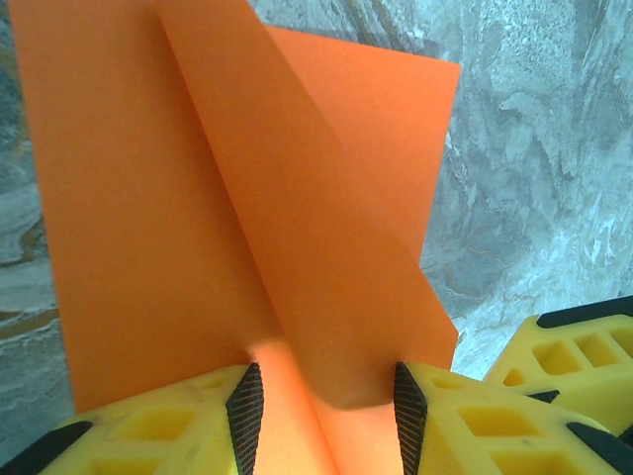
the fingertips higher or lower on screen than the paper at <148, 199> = Lower.
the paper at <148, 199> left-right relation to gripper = Left.
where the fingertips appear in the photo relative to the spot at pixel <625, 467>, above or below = Above.
